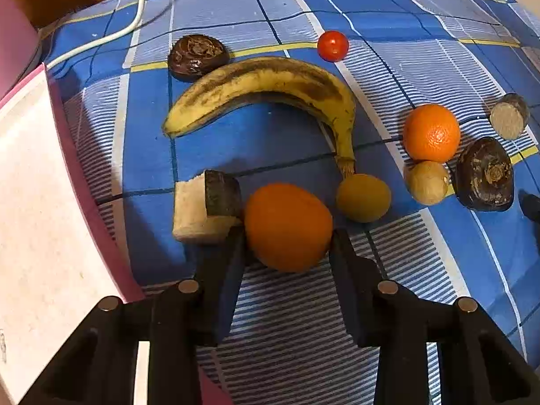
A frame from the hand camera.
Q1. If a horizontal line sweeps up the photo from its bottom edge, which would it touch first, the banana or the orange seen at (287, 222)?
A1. The orange.

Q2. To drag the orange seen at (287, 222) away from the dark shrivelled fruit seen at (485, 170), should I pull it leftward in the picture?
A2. Yes.

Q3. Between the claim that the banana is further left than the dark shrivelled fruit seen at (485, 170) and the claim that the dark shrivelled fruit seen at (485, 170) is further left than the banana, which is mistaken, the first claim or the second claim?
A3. The second claim.

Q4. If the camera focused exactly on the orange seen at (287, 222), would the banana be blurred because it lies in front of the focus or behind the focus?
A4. Behind the focus.

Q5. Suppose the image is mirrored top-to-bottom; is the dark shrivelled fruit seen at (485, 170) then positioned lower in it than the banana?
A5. No.

